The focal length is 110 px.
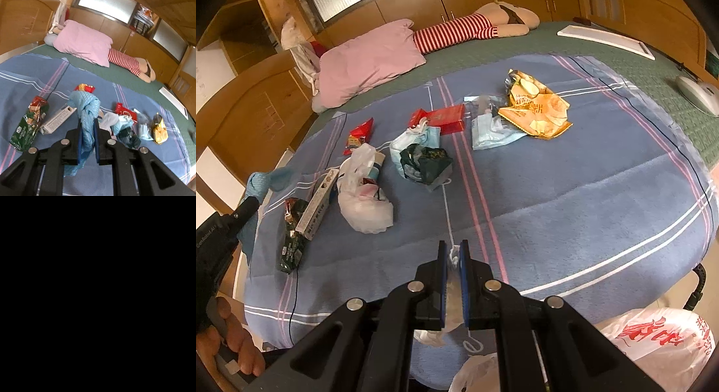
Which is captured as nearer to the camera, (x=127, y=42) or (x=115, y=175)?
(x=115, y=175)

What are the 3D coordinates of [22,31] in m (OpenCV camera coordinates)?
(-0.455, -0.412, 0.423)

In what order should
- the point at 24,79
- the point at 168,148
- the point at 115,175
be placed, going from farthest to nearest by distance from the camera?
the point at 168,148 > the point at 24,79 > the point at 115,175

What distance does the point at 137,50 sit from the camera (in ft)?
4.270

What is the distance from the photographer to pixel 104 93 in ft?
1.622

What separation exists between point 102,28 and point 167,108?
117.6 cm

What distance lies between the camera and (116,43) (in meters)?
1.252

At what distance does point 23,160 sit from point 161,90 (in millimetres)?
1313

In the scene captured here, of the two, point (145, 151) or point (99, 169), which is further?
point (99, 169)

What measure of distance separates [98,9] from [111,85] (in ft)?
3.876

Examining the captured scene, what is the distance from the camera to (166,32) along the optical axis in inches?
44.74

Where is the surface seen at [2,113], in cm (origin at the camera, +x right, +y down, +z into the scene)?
(-24.9, 4.4, 19.1)

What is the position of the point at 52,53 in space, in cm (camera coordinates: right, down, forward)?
(-31.5, -31.9, 65.1)

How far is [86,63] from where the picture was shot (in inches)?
28.92

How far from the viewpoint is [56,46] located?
2.314 ft

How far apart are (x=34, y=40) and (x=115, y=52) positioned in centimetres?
79.8

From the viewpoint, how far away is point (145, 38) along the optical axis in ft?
3.950

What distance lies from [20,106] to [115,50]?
107.4cm

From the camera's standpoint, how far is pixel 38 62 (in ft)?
1.486

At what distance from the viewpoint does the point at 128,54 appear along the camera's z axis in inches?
52.83

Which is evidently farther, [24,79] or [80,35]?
[80,35]

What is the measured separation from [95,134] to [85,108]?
0.121 feet

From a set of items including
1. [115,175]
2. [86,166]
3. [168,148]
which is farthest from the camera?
[168,148]
